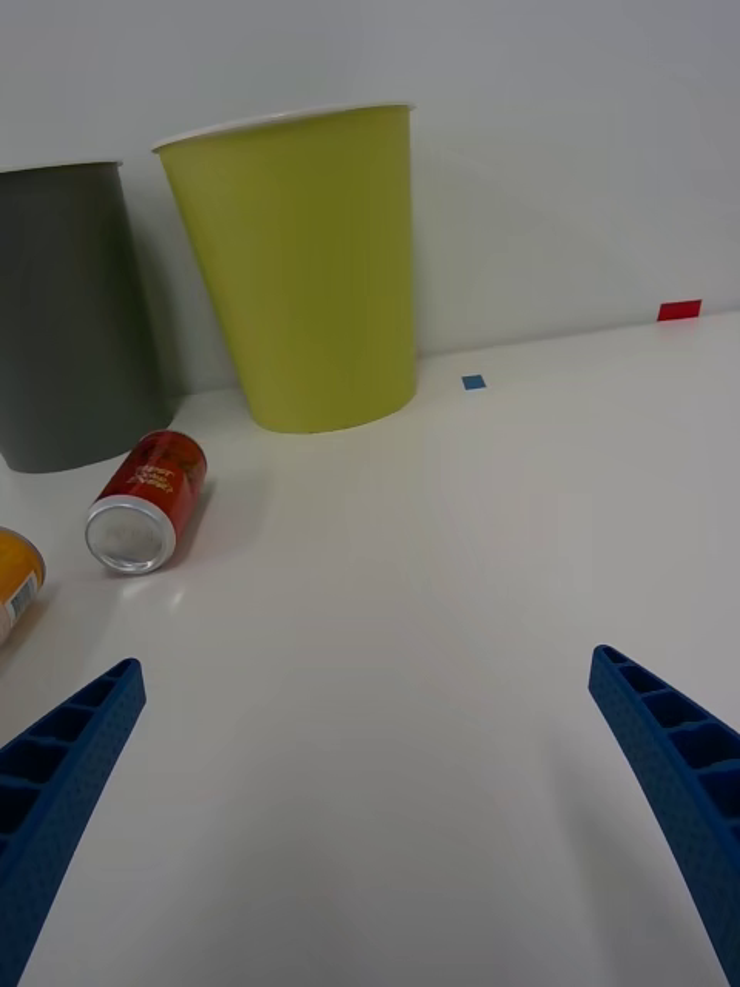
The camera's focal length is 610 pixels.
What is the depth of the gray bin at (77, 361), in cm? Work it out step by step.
True size: about 23.1 cm
Edge pixels: (54, 167), (88, 461)
Size in the image = sqrt((88 - 54)^2 + (461 - 167)^2) = 296 px
Distance from the camera = focal length * true size / size in the image = 610 * 23.1 / 296 = 47.6 cm
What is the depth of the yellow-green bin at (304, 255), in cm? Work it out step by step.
True size: about 22.9 cm
Edge pixels: (279, 114), (314, 430)
Size in the image = sqrt((314 - 279)^2 + (430 - 114)^2) = 318 px
Distance from the camera = focal length * true size / size in the image = 610 * 22.9 / 318 = 43.9 cm
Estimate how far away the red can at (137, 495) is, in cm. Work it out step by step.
True size: about 4.9 cm
Edge pixels: (110, 482), (187, 521)
Size in the image = sqrt((187 - 110)^2 + (521 - 482)^2) = 86 px
Distance from the camera = focal length * true size / size in the image = 610 * 4.9 / 86 = 34.8 cm
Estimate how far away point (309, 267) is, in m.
0.445
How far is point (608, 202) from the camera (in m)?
0.590
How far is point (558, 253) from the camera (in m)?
0.614
